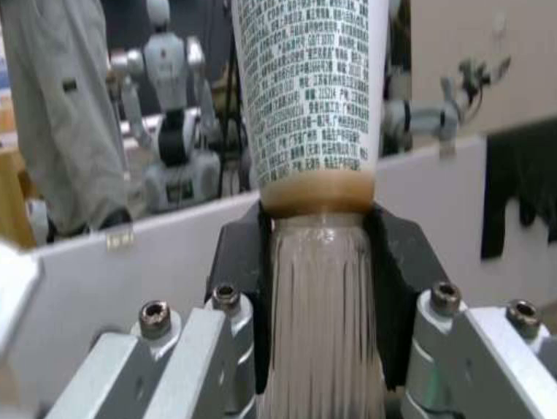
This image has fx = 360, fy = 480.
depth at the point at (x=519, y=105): 145.2 cm
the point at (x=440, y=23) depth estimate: 178.4 cm
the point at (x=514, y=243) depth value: 87.0 cm
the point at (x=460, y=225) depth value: 81.2 cm
